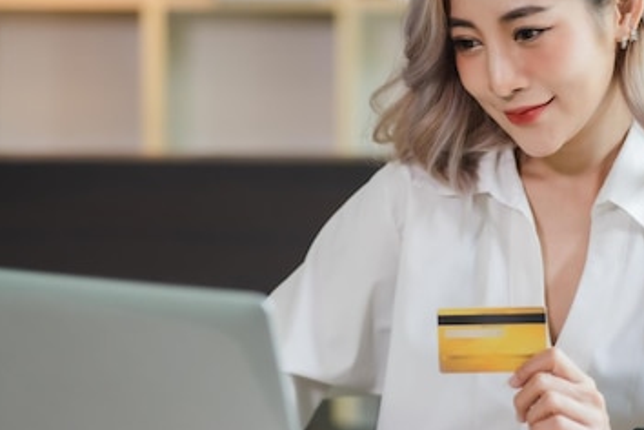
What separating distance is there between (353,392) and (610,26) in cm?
65

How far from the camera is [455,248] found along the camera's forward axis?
2.10 meters

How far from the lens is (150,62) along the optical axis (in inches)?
148

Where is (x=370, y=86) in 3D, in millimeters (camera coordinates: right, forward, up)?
(123, 4009, 327)

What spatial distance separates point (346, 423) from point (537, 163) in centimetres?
178

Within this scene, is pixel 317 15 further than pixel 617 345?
Yes

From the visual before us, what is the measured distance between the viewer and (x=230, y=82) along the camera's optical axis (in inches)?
159

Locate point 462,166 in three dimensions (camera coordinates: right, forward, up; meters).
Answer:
(0.19, 2.13, 0.07)

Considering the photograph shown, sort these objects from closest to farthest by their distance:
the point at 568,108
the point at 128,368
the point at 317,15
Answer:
the point at 128,368, the point at 568,108, the point at 317,15

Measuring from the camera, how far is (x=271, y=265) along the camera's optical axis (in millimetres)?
3356

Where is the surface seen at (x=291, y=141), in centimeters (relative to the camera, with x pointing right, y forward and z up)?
(-8, 406, 19)

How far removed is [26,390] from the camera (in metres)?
1.28

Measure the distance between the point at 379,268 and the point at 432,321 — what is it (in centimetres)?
12

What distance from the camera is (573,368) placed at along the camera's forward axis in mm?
1505

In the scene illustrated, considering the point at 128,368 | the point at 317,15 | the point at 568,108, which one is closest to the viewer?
the point at 128,368

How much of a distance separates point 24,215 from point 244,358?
91.0 inches

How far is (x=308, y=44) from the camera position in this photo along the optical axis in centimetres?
402

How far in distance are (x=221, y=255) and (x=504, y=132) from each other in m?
1.33

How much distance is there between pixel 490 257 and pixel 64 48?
7.34 ft

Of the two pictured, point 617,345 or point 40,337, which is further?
point 617,345

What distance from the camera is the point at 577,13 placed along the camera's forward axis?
1.95m

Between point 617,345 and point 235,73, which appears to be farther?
point 235,73

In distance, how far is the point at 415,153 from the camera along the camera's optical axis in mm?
2152
